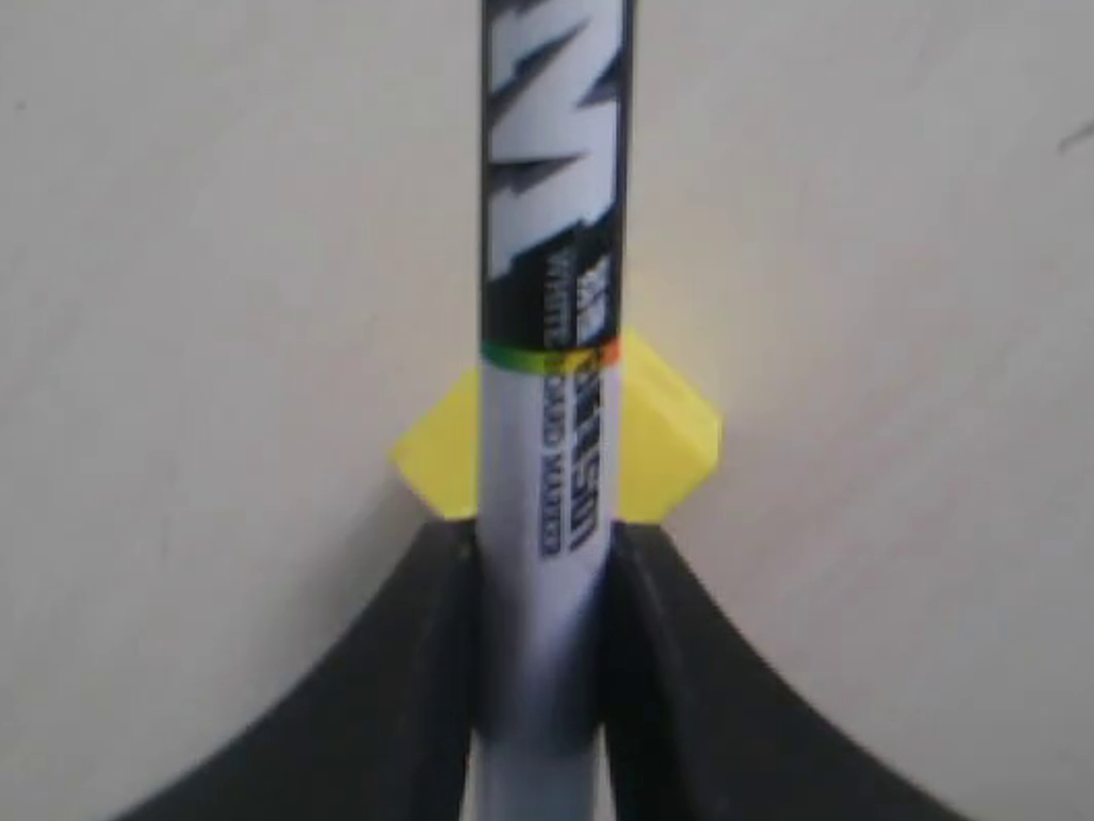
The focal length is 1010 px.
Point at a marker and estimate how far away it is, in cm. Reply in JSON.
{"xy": [555, 189], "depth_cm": 9.1}
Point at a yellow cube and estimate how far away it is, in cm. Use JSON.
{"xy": [675, 439], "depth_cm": 24.6}
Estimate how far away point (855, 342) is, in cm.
29.0
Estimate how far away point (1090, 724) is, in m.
0.290
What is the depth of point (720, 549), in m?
0.307
